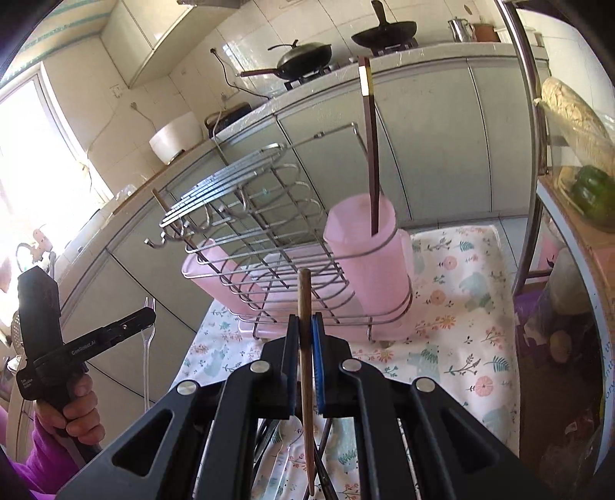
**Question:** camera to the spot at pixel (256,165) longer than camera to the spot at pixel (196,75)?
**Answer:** no

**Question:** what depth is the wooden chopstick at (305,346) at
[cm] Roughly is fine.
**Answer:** 11

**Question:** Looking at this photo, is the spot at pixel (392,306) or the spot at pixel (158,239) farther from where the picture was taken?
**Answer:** spot at pixel (158,239)

